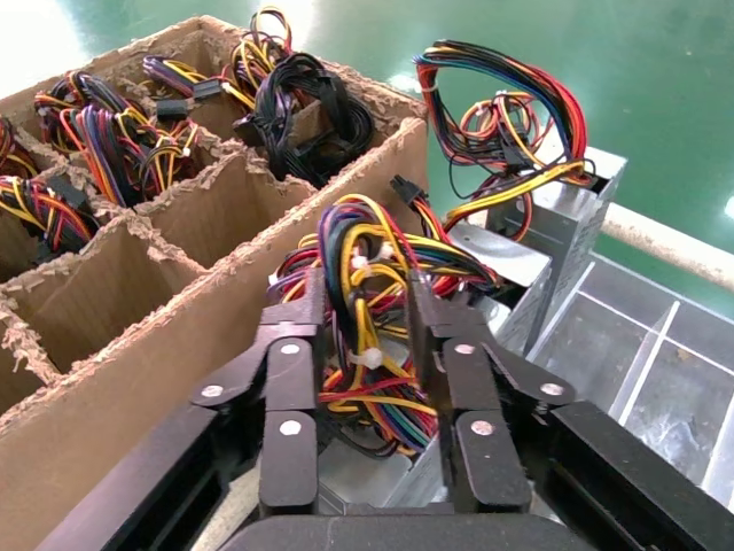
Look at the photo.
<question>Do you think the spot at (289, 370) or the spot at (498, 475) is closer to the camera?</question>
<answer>spot at (498, 475)</answer>
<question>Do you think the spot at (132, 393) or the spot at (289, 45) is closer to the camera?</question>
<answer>spot at (132, 393)</answer>
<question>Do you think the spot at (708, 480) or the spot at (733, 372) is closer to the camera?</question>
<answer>spot at (708, 480)</answer>
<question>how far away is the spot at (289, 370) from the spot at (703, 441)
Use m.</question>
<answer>0.394</answer>
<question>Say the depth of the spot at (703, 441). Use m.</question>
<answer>0.383</answer>
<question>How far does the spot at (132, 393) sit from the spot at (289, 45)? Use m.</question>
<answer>0.301</answer>
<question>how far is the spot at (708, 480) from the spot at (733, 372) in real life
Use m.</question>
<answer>0.104</answer>
